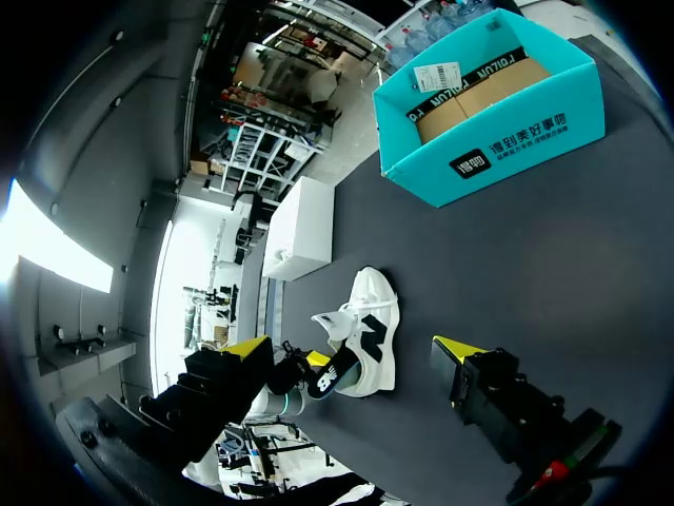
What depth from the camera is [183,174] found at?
3.638 meters

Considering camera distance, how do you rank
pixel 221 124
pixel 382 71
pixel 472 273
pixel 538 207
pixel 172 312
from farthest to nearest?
pixel 172 312 → pixel 221 124 → pixel 382 71 → pixel 472 273 → pixel 538 207

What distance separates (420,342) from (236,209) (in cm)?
388.9

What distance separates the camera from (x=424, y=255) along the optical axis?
43.2 centimetres

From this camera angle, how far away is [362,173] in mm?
682

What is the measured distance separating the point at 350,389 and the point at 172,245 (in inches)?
187.82

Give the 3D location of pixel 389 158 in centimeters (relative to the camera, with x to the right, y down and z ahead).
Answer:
(6.3, -17.6, 35.6)

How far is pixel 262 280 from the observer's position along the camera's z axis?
1545mm

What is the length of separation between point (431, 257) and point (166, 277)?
15.637 ft

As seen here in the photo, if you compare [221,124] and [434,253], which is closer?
[434,253]

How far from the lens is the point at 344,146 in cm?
271.4

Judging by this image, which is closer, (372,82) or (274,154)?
(372,82)

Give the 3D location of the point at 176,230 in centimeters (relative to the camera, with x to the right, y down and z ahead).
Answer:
(-364.5, -60.2, 347.0)

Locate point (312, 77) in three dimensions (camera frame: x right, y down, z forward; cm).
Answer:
(-85.1, -380.1, 340.9)

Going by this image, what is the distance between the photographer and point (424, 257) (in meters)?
0.431

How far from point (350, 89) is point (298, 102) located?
3.703ft

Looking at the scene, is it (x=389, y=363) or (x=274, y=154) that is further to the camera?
(x=274, y=154)

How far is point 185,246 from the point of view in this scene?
3.527 meters

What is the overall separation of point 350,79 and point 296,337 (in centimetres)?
450.9

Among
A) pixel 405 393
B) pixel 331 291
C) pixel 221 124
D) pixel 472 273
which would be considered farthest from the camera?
pixel 221 124

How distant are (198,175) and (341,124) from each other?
3439 mm

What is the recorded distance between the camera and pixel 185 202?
3.651m

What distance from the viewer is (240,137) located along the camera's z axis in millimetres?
2848
